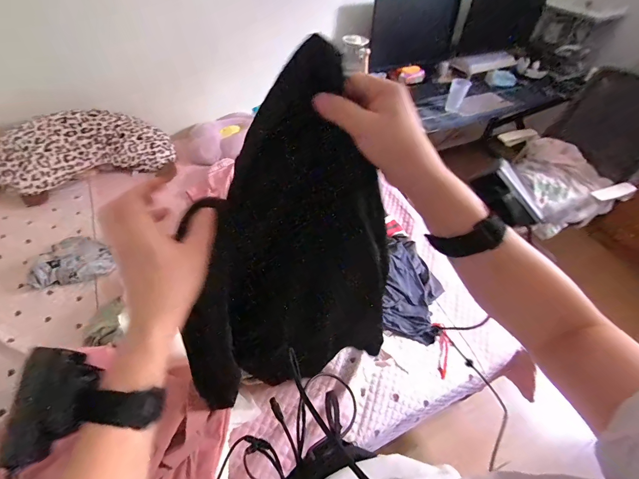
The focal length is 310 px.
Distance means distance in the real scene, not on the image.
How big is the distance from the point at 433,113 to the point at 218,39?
114.0cm

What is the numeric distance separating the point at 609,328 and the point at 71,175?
1.628 meters

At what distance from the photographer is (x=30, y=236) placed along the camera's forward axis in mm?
1115

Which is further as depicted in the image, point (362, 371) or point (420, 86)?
point (420, 86)

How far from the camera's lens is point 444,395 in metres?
0.870

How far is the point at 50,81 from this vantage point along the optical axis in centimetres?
130.7

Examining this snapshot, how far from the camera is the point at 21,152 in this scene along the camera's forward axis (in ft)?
3.754

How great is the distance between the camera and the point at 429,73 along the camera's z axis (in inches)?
76.73

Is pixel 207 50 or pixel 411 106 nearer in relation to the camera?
pixel 411 106

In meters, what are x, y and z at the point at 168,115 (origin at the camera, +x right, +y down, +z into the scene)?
(-0.758, -0.621, 1.546)

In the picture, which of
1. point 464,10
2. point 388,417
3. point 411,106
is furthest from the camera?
point 464,10

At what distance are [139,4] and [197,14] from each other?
0.228 metres

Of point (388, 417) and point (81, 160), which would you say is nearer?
point (388, 417)

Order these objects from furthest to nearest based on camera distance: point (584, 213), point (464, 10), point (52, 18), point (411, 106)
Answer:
point (464, 10)
point (584, 213)
point (52, 18)
point (411, 106)

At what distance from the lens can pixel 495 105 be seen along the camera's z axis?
1.849m

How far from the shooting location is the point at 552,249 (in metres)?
1.586

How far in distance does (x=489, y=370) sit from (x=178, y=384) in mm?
837

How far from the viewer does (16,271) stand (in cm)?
102.8

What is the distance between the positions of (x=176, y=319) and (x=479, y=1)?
288.9cm

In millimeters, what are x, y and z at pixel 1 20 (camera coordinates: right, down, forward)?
(-1191, -818, 1138)

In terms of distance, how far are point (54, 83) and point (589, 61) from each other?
262.8 centimetres

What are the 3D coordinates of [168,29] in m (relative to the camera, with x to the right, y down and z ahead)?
(-0.657, -0.913, 1.346)

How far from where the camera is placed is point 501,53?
83.92 inches
